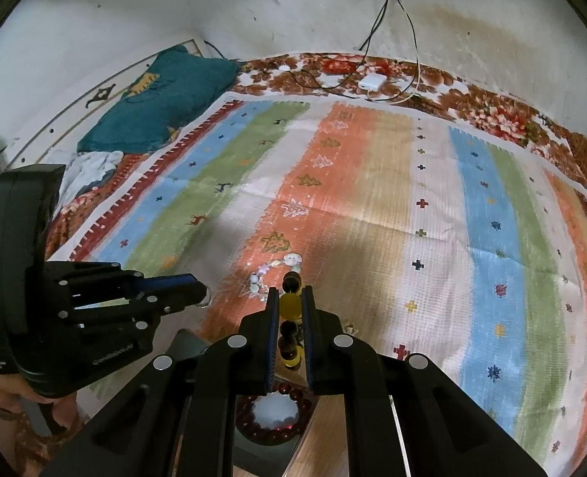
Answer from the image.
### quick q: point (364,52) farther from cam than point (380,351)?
yes

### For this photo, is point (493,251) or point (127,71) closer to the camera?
point (493,251)

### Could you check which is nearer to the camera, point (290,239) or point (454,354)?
point (454,354)

